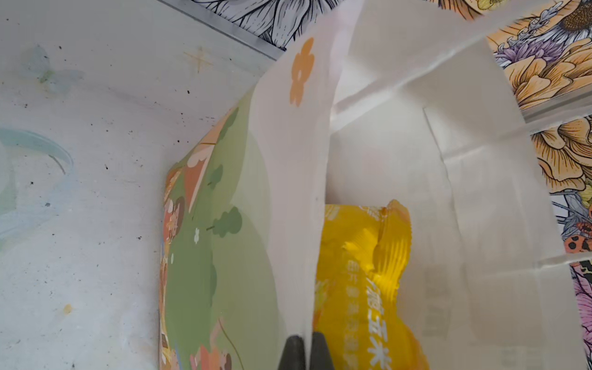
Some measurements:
(1) What's the range from the camera to the spot at pixel x=8, y=107, in centimetres?
Solution: 25.9 cm
(2) I want to know how far the spot at pixel x=248, y=31 is from the camera. (in centimetres)
Solution: 45.0 cm
(3) I want to know how far the spot at pixel x=163, y=340 is from the camera. (in centimetres)
Solution: 24.9 cm
